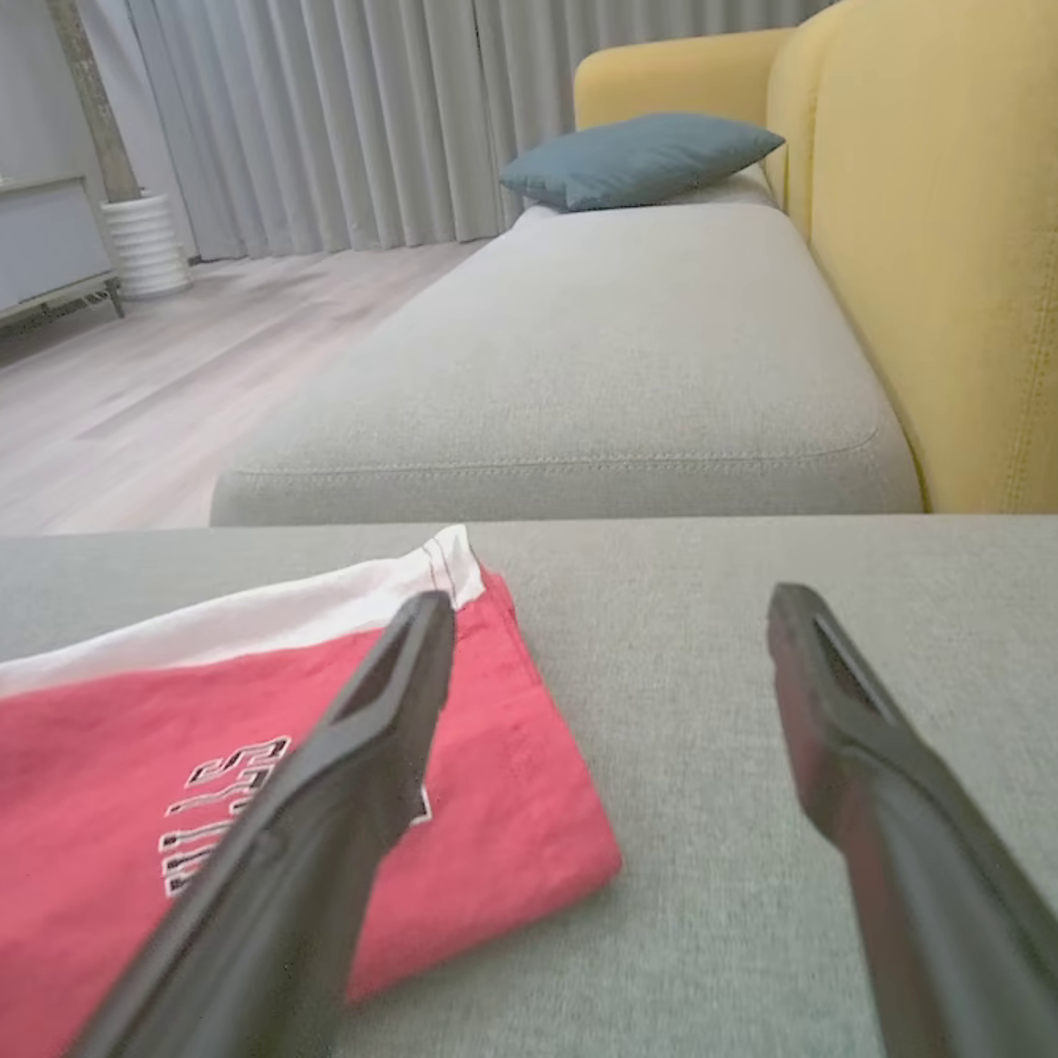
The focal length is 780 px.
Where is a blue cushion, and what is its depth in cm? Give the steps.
Position in the image: (639, 160)
Endpoints: (513, 191), (771, 131)
Size in the image = √((771 − 513)² + (191 − 131)²) = 265 px
Real size ≈ 55.4 cm
Depth = focal length × real size / size in the image = 780 × 55.4 / 265 = 163.1 cm
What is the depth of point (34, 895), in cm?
17.3
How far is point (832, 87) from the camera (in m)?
1.15
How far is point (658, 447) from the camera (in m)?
0.55
